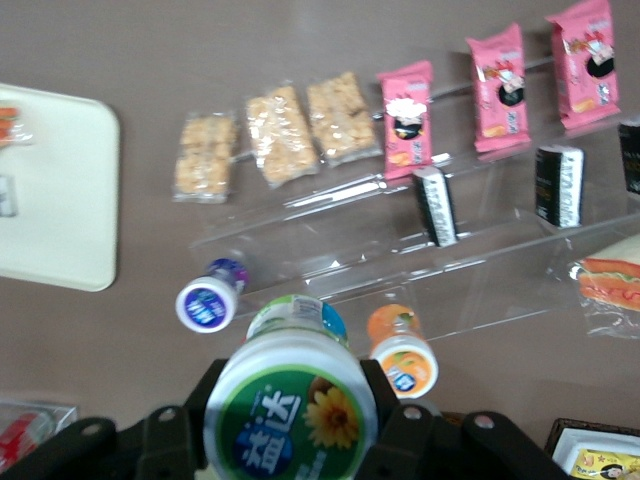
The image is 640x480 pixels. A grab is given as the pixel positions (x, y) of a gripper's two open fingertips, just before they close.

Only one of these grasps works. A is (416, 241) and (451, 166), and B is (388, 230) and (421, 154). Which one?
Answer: A

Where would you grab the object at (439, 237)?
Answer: [[408, 211], [456, 197]]

